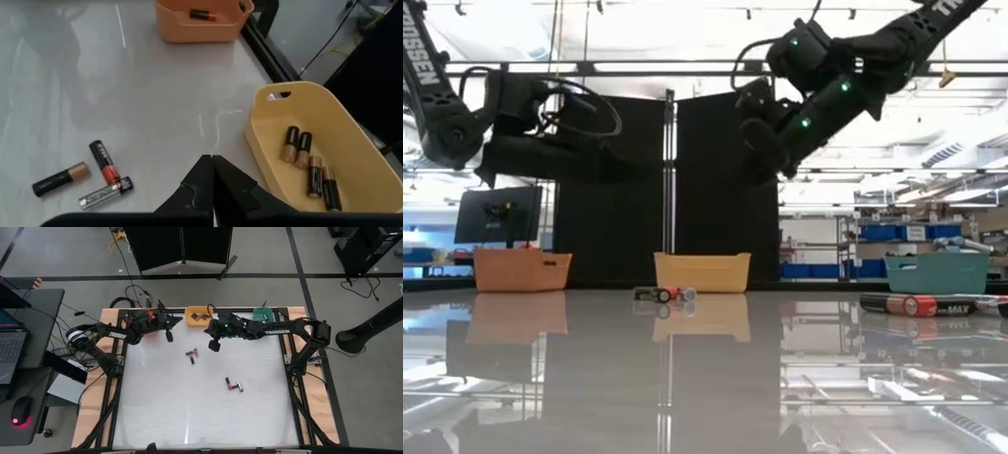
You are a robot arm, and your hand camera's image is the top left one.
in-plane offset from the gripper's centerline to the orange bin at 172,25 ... left 3.5 cm / up 8.0 cm
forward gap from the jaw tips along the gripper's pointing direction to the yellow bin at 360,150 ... 11.1 cm
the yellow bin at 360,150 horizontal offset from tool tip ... right 16.6 cm
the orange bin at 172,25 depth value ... 33.6 cm
